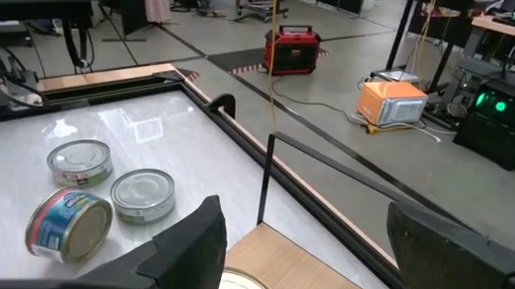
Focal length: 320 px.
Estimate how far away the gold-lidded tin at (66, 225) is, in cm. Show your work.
Real size ≈ 8.1 cm
Opposite edges: (33, 216), (106, 236)
Size in pixels = √((106 − 33)² + (236 − 216)²) = 76 px
Depth = focal length × real size / size in pixels = 320 × 8.1 / 76 = 34.1 cm
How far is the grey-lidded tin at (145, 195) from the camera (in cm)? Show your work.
Real size ≈ 8.1 cm
Opposite edges: (112, 198), (174, 194)
Size in pixels = √((174 − 112)² + (198 − 194)²) = 62 px
Depth = focal length × real size / size in pixels = 320 × 8.1 / 62 = 41.8 cm
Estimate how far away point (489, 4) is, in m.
2.723
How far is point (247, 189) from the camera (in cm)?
52.1
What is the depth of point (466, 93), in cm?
255.6
